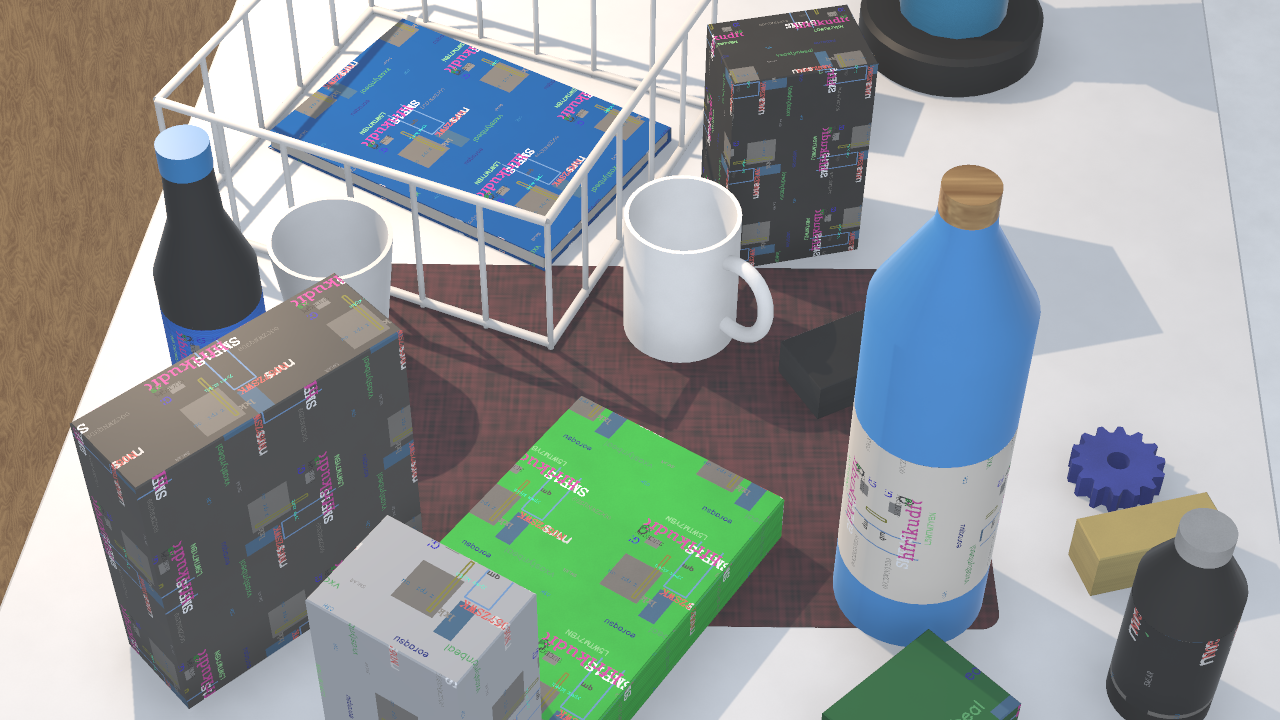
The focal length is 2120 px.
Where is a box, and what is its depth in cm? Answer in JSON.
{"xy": [790, 129], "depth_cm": 135.2}
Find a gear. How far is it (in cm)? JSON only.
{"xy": [1116, 469], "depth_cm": 128.6}
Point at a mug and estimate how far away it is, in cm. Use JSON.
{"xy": [686, 285], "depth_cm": 132.0}
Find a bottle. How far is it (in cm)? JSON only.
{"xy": [935, 419], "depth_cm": 107.6}
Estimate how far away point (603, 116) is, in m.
1.522
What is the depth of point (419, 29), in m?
1.592
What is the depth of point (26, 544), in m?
1.259
